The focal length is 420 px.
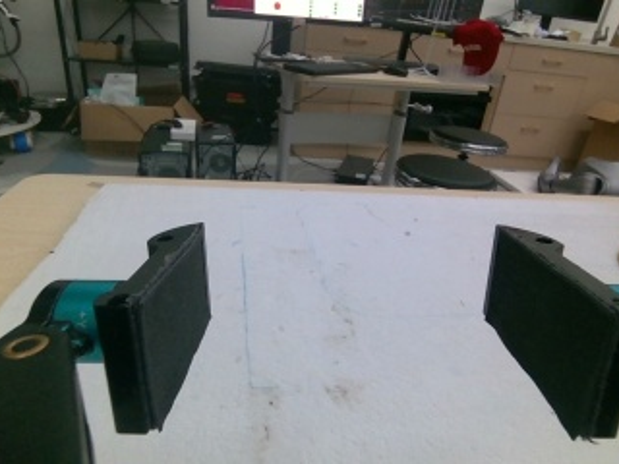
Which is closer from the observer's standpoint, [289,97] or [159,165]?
[159,165]

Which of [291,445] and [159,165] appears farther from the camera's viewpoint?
[159,165]

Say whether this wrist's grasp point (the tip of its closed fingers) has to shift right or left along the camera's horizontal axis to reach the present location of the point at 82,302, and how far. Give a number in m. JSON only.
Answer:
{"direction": "left", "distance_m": 0.050}

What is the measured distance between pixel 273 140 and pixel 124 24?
1.26 m

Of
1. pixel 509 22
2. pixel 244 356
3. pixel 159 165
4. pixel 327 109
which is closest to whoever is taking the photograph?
pixel 244 356

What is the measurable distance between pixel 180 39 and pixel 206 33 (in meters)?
0.28

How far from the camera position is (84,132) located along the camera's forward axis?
7.483ft

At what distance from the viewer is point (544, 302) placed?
82 millimetres

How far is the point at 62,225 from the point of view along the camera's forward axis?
0.36m

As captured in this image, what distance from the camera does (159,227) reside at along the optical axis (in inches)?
13.30

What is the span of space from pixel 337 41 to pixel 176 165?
4.779 feet

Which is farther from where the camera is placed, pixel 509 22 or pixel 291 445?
pixel 509 22

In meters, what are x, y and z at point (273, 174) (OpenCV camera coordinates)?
(-0.190, -0.303, 2.234)

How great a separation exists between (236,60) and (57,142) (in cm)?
128.2

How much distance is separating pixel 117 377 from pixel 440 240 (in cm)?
32.6

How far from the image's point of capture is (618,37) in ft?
9.17

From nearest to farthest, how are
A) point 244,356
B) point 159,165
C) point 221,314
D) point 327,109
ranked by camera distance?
1. point 244,356
2. point 221,314
3. point 159,165
4. point 327,109

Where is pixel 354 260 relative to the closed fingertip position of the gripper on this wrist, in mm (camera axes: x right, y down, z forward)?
(25, 14, 205)

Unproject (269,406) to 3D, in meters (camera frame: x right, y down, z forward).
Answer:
(-0.018, 0.081, 0.193)

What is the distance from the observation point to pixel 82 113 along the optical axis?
223.7 centimetres

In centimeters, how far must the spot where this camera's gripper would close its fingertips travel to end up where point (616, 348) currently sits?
6.3

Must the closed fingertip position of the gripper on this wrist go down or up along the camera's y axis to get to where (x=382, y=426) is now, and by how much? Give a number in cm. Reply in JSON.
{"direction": "down", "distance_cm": 8.1}

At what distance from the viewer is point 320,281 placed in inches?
11.39

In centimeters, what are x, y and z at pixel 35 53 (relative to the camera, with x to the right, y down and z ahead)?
(-173.8, -113.7, 263.7)

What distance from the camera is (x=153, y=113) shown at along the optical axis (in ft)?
7.46

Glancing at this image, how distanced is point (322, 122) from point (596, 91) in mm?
2105

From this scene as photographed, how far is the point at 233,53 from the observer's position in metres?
2.92
